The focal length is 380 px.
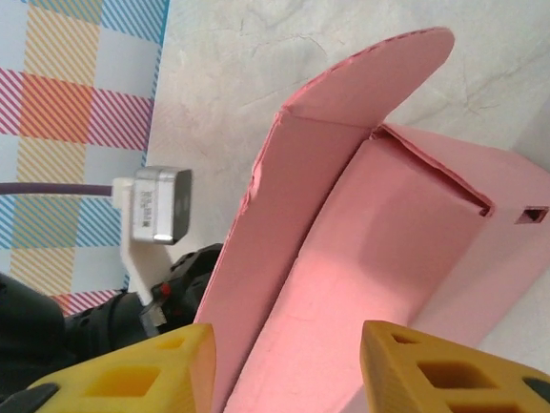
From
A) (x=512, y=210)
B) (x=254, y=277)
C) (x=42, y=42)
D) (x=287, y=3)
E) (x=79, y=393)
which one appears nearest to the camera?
(x=79, y=393)

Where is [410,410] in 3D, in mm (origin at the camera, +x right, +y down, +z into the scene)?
(22, 33, 60)

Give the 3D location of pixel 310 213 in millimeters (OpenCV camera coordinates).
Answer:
(11, 2, 115)

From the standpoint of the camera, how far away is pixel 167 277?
225 millimetres

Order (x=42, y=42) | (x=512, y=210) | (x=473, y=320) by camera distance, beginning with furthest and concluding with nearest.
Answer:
(x=42, y=42), (x=473, y=320), (x=512, y=210)

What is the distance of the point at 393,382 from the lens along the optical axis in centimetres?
6.8

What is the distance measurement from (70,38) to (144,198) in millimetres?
452

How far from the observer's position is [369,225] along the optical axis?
10.7cm

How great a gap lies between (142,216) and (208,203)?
20.3 cm

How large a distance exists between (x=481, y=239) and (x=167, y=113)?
48.7cm

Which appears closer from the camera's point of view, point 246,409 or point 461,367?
point 461,367

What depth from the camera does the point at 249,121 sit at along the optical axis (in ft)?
1.16

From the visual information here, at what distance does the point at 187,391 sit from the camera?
7.1 cm

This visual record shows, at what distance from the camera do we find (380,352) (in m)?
0.07

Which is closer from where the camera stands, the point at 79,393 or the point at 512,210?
the point at 79,393

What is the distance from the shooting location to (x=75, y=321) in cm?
22.9

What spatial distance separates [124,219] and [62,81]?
0.44 metres

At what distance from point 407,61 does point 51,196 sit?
61.4 centimetres

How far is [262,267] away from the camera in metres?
0.12

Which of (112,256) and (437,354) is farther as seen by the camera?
(112,256)

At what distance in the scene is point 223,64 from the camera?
395 mm

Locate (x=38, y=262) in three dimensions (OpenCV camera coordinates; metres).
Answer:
(-0.375, 0.089, 0.596)
